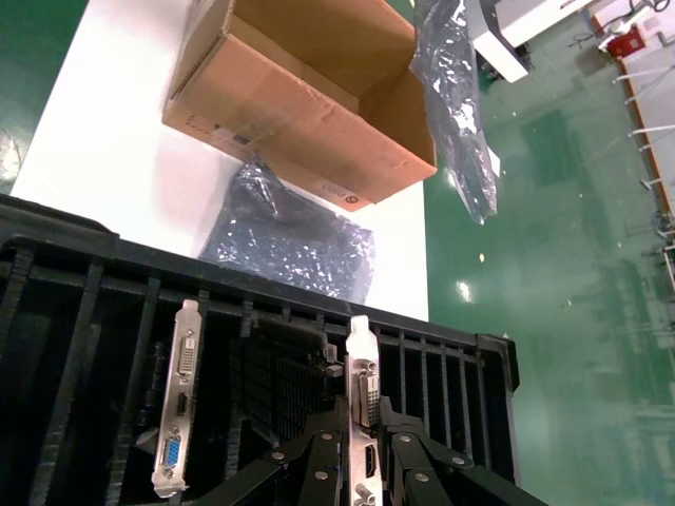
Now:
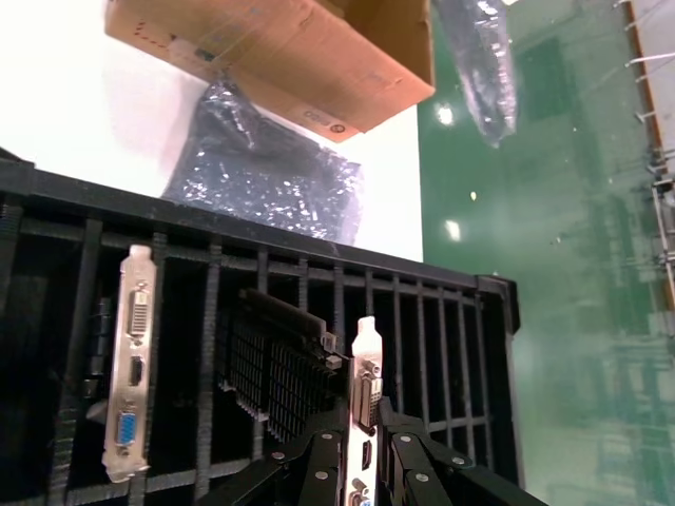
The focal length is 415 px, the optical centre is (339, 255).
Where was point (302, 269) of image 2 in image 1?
[319, 324]
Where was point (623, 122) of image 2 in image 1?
[630, 189]
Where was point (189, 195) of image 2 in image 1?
[222, 257]
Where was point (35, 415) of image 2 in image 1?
[81, 447]
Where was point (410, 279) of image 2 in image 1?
[415, 336]
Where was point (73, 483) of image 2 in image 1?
[123, 500]
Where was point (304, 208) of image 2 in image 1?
[320, 269]
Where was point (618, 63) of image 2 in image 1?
[620, 134]
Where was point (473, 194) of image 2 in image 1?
[481, 257]
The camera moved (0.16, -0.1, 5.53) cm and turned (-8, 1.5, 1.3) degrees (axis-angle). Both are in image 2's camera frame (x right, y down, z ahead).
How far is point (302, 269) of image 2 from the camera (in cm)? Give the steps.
Same point in image 1: (319, 324)
Lens distortion: small
With the camera's turn undone = (319, 324) rotated by (8, -1.5, -1.3) degrees = (309, 266)
Shift in x = 309 − 302 = 7 px, too small to triangulate
Depth ≈ 34.5 cm
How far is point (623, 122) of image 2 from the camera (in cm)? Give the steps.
Same point in image 1: (630, 189)
Lens distortion: small
With the camera's turn undone = (630, 189) rotated by (8, -1.5, -1.3) degrees = (621, 123)
Shift in x = 621 − 623 = -2 px, too small to triangulate
Depth ≈ 522.3 cm
